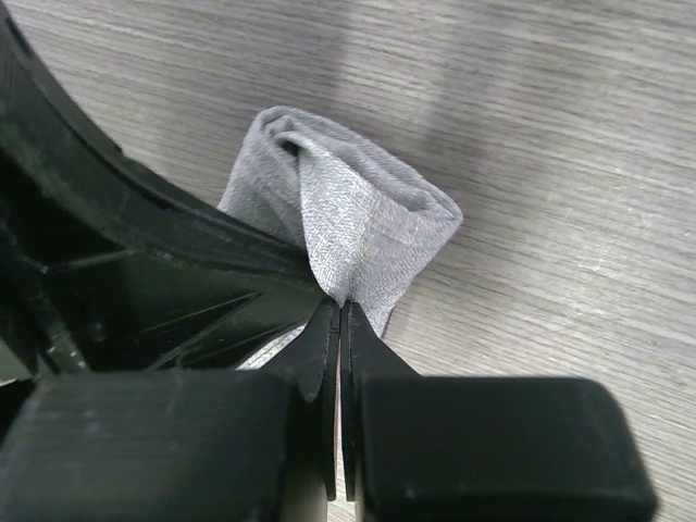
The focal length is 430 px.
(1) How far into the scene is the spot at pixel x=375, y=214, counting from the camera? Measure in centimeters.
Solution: 13.0 centimeters
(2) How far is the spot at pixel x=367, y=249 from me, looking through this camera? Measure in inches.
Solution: 5.2 inches
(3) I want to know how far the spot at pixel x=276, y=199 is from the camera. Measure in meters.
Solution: 0.141 meters
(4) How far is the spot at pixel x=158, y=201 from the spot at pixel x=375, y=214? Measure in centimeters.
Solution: 6.1 centimeters
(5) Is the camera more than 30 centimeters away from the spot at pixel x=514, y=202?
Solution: no
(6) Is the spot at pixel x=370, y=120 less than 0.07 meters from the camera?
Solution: no
